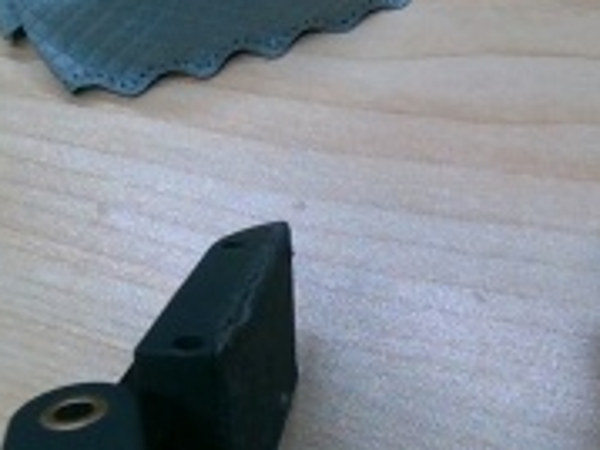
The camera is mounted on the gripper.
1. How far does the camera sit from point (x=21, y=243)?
126 millimeters
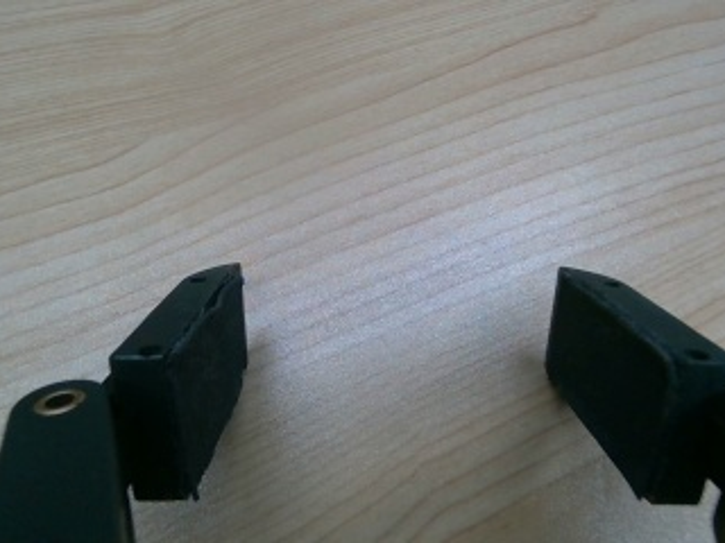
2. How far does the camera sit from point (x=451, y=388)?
104 millimeters
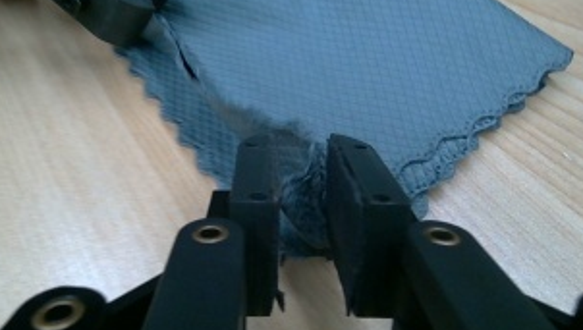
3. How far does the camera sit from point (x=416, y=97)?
130 millimeters
